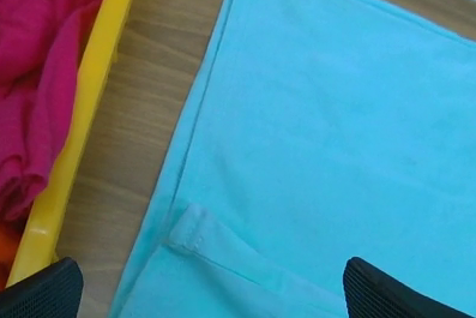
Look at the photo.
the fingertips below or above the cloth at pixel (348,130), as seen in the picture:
below
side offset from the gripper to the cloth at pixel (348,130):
right by 8.7 cm
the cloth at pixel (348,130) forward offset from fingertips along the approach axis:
16.5 cm
